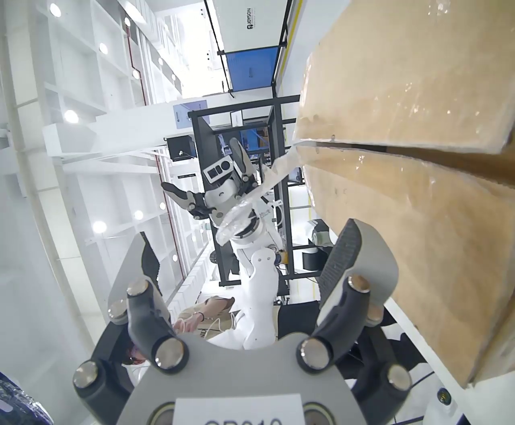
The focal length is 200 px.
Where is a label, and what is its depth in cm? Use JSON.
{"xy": [281, 409], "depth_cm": 5.4}
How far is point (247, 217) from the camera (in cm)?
33.0
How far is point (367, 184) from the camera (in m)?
0.177
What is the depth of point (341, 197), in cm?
23.2
